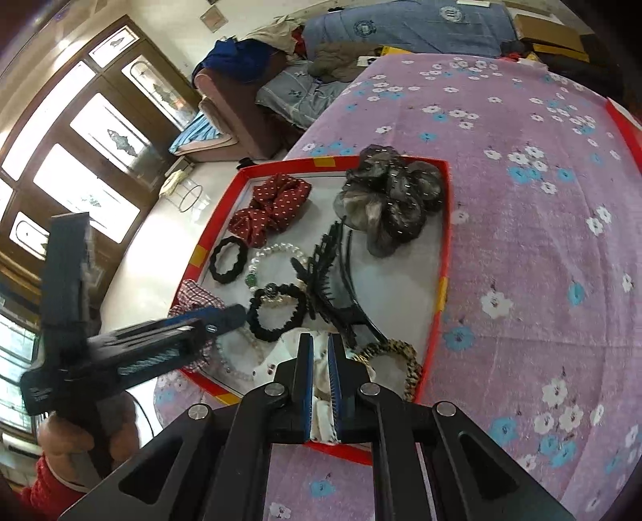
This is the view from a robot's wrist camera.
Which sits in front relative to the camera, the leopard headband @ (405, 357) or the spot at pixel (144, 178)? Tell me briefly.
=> The closer one is the leopard headband @ (405, 357).
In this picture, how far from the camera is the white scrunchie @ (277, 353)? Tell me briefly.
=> 17.3 centimetres.
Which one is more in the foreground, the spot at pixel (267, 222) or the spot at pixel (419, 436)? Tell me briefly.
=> It looks like the spot at pixel (419, 436) is nearer.
